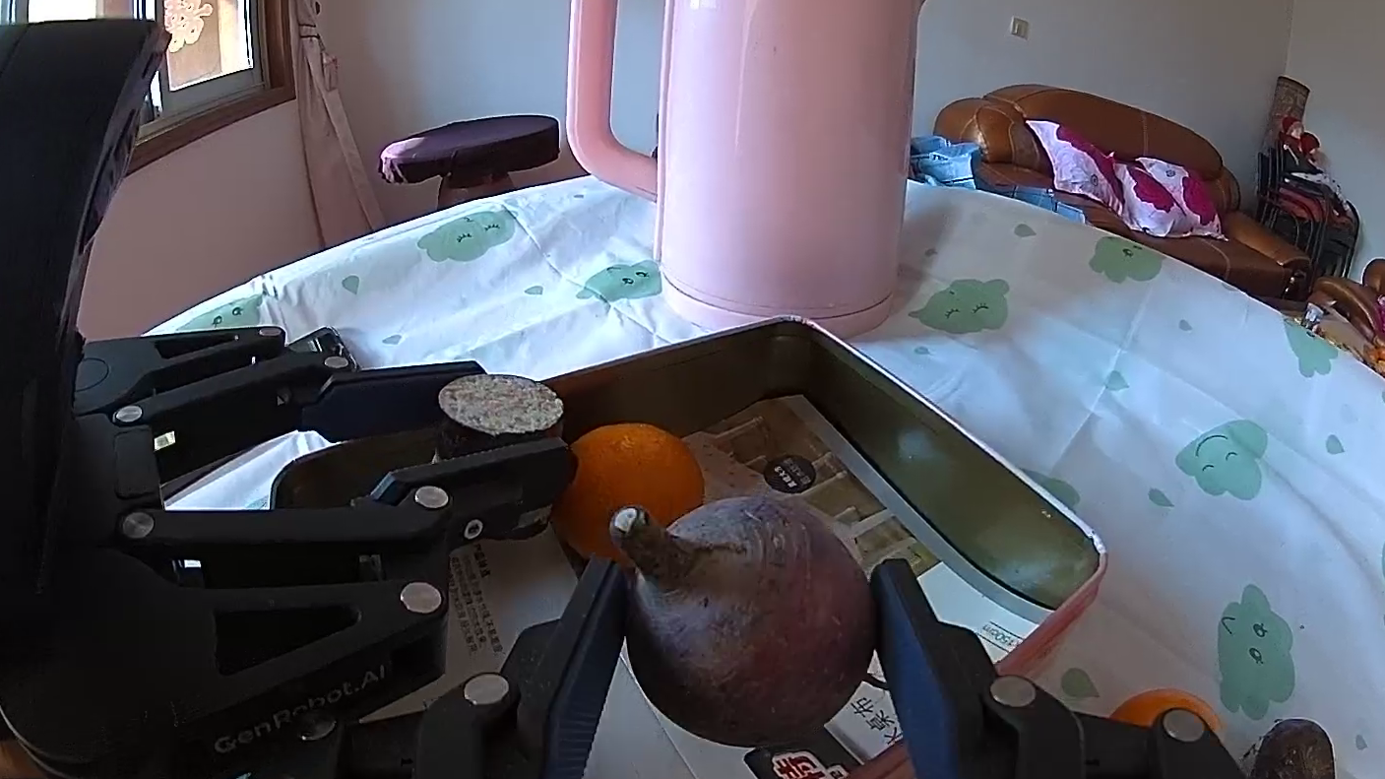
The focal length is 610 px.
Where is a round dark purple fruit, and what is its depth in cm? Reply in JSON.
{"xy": [750, 611], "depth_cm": 9.3}
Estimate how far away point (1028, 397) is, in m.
0.270
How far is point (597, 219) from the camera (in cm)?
39.5
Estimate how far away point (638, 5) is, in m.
1.820
